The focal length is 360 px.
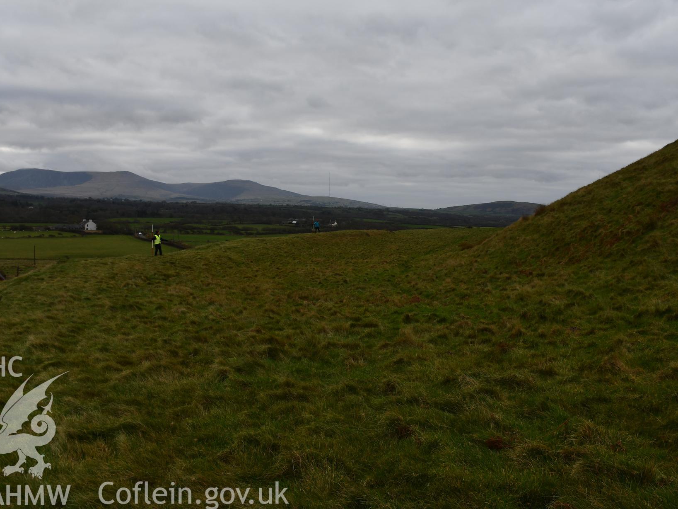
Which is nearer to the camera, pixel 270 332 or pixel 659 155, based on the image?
pixel 270 332

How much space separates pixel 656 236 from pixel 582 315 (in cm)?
725

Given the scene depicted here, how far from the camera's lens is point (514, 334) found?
10082 mm

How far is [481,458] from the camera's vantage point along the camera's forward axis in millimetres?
4835

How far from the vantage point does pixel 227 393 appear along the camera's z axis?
7255 millimetres

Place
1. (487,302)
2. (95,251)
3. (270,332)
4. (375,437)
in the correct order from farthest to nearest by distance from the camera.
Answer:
(95,251) → (487,302) → (270,332) → (375,437)

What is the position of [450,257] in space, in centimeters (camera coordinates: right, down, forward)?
(794, 23, 2514)

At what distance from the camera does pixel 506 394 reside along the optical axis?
6668 mm

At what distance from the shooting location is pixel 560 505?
12.5 ft

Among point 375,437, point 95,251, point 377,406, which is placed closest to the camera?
point 375,437

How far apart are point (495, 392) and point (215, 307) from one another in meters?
11.9

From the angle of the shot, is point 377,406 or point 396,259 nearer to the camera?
point 377,406

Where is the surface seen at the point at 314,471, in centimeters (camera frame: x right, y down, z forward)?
(-32, 282, 466)

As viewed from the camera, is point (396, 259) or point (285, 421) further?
point (396, 259)

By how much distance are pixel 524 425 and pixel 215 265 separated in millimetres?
23299

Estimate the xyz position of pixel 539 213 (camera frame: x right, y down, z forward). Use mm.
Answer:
(14679, -2997, 25734)

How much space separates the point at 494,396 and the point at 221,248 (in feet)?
97.2

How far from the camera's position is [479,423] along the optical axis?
5.77 meters

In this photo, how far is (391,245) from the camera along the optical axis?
4033cm

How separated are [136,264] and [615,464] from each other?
2436 cm

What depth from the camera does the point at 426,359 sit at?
8.92 metres

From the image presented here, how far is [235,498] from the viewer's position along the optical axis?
14.3 ft

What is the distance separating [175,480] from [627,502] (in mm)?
5233
